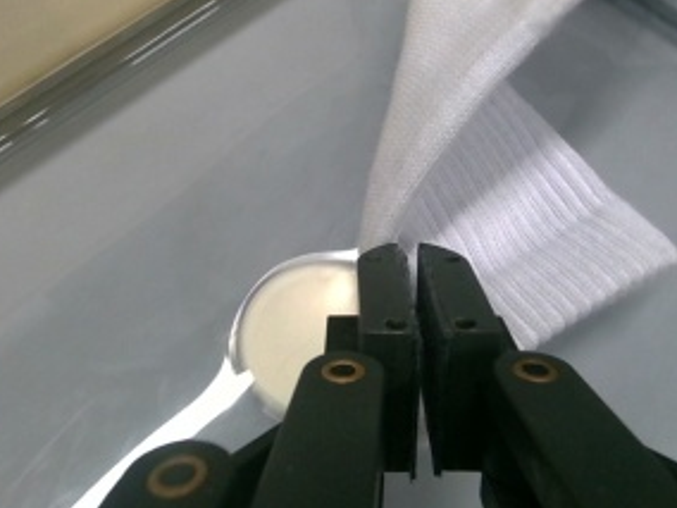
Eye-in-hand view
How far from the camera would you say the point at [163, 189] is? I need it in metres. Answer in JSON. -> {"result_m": 0.135}
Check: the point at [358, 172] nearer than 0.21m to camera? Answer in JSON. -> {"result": true}
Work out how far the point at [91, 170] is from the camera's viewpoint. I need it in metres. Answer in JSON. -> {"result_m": 0.137}
